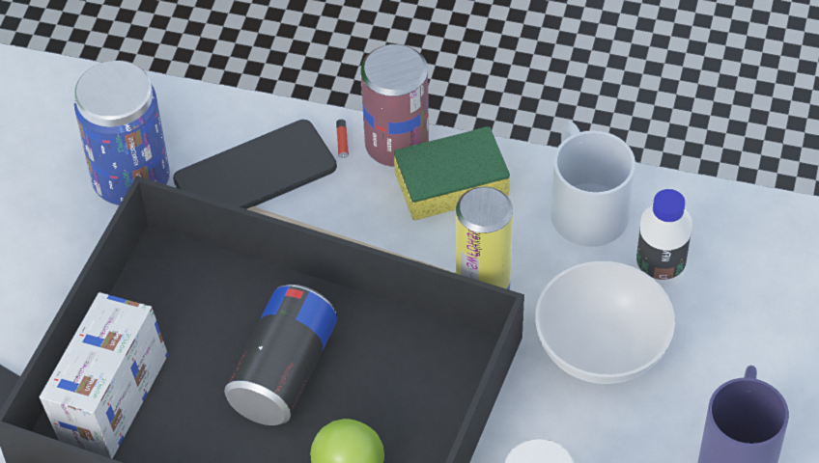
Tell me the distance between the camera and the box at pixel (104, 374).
approximately 1.90 m
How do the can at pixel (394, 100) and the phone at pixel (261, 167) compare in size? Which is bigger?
the phone
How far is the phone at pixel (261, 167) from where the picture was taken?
approximately 2.13 m
